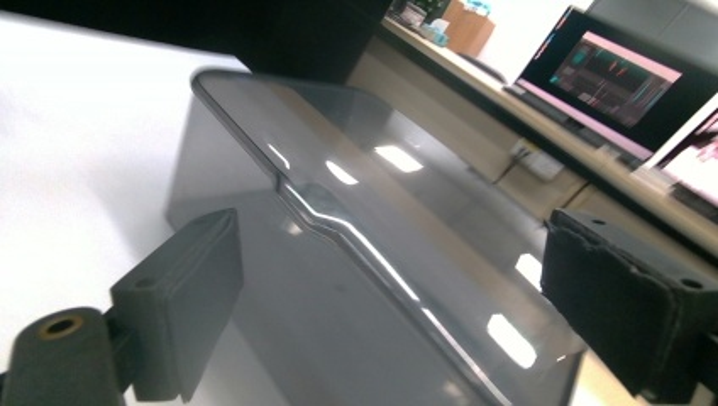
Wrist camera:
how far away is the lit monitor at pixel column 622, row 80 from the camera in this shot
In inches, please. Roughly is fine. 55 inches
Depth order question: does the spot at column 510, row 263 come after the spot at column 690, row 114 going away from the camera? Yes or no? no
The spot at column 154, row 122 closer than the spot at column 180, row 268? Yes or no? no
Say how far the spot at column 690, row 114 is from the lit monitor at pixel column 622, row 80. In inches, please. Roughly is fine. 10 inches
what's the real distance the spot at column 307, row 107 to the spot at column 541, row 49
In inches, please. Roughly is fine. 65 inches
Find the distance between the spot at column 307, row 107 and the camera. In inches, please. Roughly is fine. 9 inches
